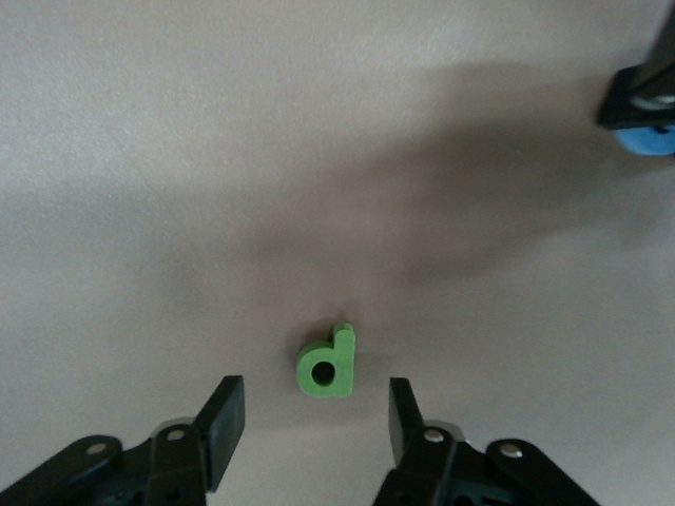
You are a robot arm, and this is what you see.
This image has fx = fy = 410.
Query: Please tell me the depth of point (238, 467) as seen from the camera. [millimeters] No need to be exact.
Result: 190 millimetres
Query: What depth does the camera see point (203, 434) at? [millimeters] No need to be exact.
Result: 119 millimetres
Query: How far does the camera sit from point (325, 452)? [millimeters] No need to be exact.
Result: 191 millimetres
Query: Depth of point (257, 393) from the viewer? [millimeters] No need to be exact.
Result: 181 millimetres
Query: depth from camera for point (419, 90)
[millimeters] No need to be exact.
Result: 154 millimetres
Query: Estimate the depth separation of point (548, 383) relative to point (250, 125). [millimeters] No need to be exact.
Result: 37 millimetres
Query: Roughly how far is point (548, 383) from point (419, 90) in the actual scene? [millimeters] No need to be exact.
Result: 145 millimetres
